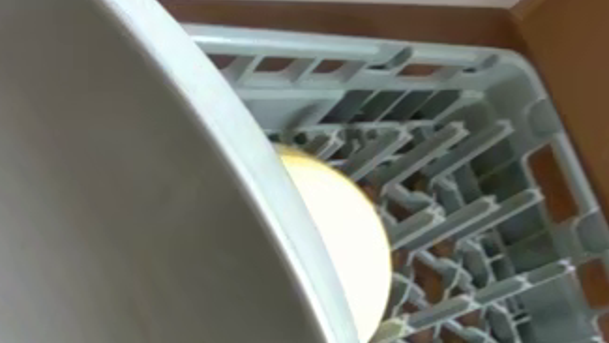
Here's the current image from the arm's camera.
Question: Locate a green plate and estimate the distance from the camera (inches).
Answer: not found

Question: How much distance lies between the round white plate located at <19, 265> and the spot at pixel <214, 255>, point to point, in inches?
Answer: about 2.1 inches

